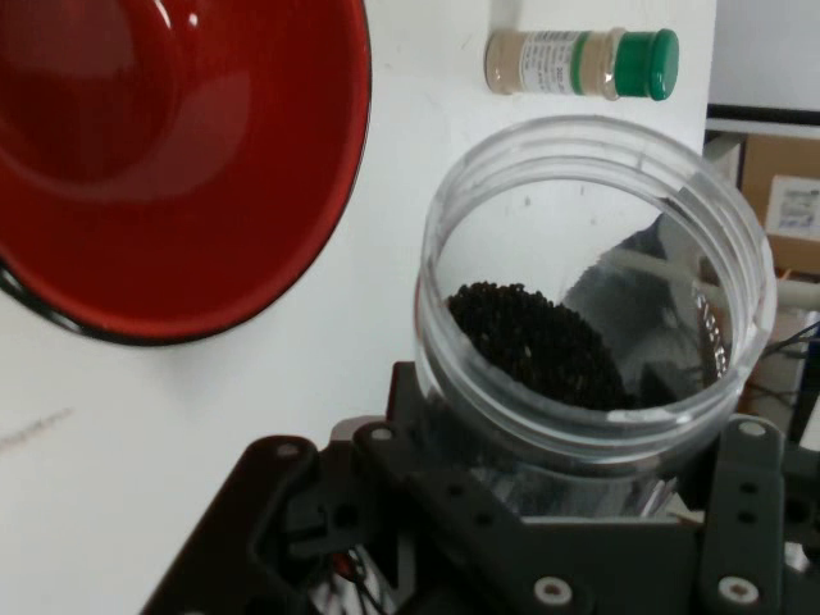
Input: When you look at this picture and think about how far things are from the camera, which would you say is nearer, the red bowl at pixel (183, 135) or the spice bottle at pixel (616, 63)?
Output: red bowl
